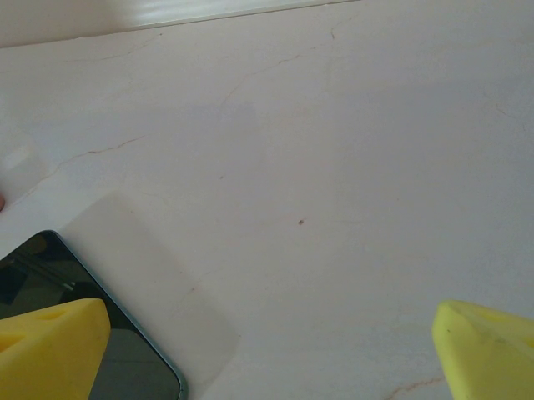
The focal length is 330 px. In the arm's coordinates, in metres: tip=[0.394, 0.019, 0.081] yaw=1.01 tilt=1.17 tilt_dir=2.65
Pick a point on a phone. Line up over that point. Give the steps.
Phone: pixel (42, 274)
Going straight down, the gripper lands at: (290, 373)
Gap right in the image ≈ -0.143 m
Gap up in the image ≈ 0.052 m
Image right, in the arm's axes = (cos(yaw), sin(yaw)) = (cos(1.01), sin(1.01)) = (0.532, 0.847)
Image up, in the arm's axes = (-sin(yaw), cos(yaw)) = (-0.847, 0.532)
Move = gap right · image right + gap up · image up = -0.143 · (0.532, 0.847) + 0.052 · (-0.847, 0.532) = (-0.120, -0.093) m
Goal = tip + move = (0.394, 0.019) + (-0.120, -0.093) = (0.274, -0.074) m
Distance to move = √((-0.120)² + (-0.093)²) = 0.152 m
Already lined up (within 0.02 m)? 0.152 ≥ 0.02, so no
